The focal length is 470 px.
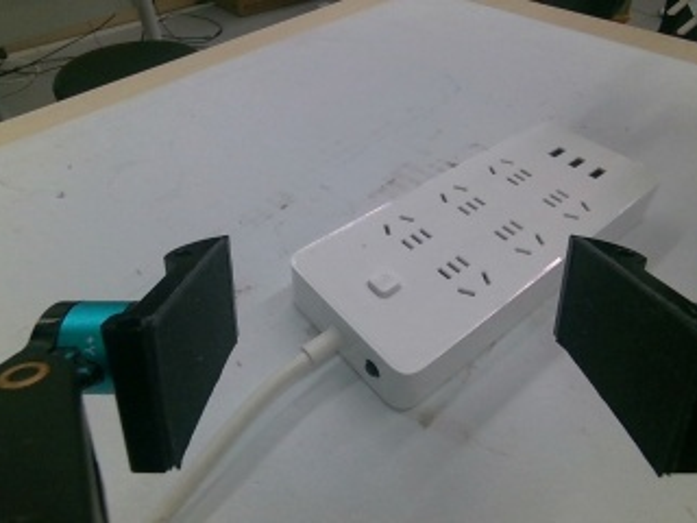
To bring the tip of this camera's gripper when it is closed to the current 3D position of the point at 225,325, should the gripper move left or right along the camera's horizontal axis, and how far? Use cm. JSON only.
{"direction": "left", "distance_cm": 3.8}

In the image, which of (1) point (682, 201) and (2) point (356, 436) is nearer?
(2) point (356, 436)

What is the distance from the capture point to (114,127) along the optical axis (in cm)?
37.5

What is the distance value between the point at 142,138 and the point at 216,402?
24.0cm

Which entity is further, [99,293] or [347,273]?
[99,293]

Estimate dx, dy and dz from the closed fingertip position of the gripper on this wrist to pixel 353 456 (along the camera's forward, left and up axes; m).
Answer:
(0.079, 0.009, -0.072)

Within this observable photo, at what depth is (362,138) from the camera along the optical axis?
1.184 ft

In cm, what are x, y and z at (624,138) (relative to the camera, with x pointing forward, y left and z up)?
(36.0, -21.3, 9.5)

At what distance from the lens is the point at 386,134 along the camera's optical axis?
36.6cm

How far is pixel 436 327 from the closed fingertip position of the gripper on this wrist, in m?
0.094

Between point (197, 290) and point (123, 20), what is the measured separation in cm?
256.6

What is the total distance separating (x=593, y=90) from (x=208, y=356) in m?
0.443

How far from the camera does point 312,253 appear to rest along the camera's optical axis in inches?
9.11

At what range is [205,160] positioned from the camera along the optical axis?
34.2cm

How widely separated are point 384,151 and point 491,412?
0.208 meters

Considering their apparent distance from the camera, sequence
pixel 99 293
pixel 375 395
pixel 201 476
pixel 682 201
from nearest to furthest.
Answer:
pixel 201 476
pixel 375 395
pixel 99 293
pixel 682 201

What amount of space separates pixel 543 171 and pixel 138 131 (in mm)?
298

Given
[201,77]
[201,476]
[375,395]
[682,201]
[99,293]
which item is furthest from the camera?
[201,77]

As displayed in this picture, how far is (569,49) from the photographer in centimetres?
48.1

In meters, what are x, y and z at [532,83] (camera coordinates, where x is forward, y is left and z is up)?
(0.425, -0.167, 0.161)

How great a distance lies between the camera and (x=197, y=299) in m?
0.088

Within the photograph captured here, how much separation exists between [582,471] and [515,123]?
0.901 feet

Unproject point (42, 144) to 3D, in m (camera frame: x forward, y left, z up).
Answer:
(0.359, 0.231, 0.088)

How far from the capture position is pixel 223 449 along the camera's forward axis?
0.630ft

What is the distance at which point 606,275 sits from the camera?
9.0cm

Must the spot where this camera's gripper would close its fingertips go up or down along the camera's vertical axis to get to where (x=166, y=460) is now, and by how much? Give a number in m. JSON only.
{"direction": "down", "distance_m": 0.024}

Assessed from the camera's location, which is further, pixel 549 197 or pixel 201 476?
pixel 549 197
